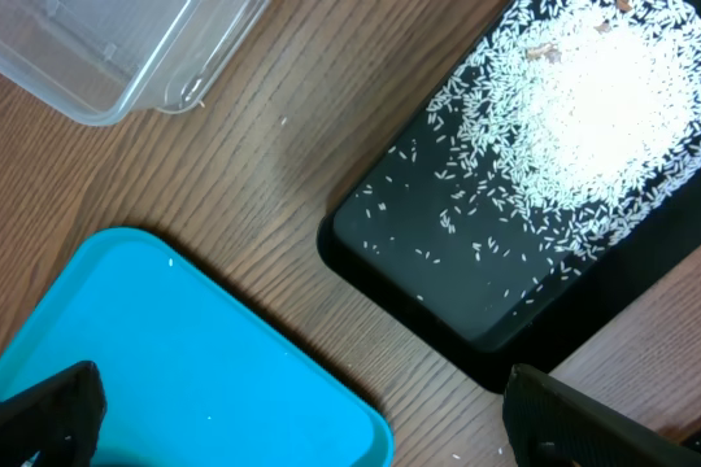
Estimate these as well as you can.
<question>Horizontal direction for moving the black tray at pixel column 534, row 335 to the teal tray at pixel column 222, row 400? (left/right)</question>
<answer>left</answer>
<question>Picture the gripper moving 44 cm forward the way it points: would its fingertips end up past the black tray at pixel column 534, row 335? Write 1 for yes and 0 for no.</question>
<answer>1</answer>
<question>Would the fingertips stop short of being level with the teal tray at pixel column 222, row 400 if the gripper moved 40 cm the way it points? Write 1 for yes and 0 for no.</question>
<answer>0</answer>
